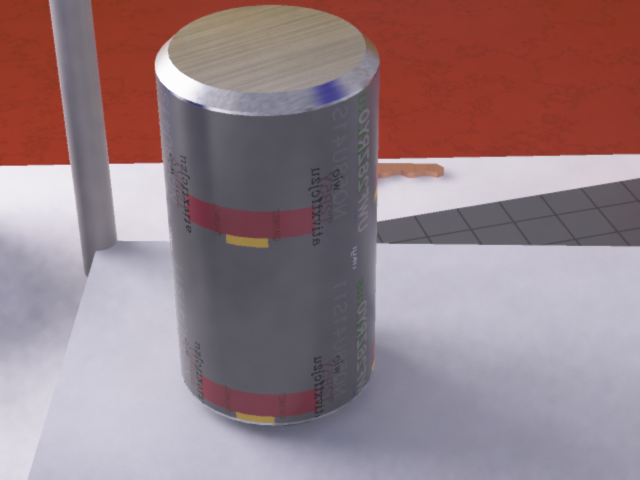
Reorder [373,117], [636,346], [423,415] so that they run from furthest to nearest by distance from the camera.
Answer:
[636,346] > [423,415] > [373,117]

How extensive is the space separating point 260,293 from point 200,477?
6.3 cm

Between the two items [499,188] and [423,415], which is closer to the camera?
[423,415]

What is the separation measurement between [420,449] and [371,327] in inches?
1.67

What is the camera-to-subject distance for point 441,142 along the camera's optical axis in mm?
1999

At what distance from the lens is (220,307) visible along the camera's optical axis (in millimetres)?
414

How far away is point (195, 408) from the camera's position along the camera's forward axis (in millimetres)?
449

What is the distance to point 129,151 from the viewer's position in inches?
78.16

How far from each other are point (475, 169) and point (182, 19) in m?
1.819

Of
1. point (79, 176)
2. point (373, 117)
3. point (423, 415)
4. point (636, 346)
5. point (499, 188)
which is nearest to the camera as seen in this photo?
point (373, 117)

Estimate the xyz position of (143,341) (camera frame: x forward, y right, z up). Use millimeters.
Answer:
(479, -62, -36)

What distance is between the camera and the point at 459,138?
2008mm

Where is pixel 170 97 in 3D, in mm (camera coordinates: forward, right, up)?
(385, -42, 40)

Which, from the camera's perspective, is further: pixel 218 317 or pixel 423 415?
pixel 423 415

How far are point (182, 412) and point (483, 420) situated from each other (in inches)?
3.89

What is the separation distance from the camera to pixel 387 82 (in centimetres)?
215.8

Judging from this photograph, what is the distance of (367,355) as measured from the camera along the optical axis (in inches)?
17.51

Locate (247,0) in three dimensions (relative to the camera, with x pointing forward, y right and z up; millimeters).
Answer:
(2424, -129, 428)

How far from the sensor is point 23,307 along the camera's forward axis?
0.520 metres

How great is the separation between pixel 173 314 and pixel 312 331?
9.0 cm

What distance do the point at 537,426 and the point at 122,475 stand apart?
134 mm

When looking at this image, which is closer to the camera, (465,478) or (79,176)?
(465,478)

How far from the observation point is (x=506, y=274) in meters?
0.511
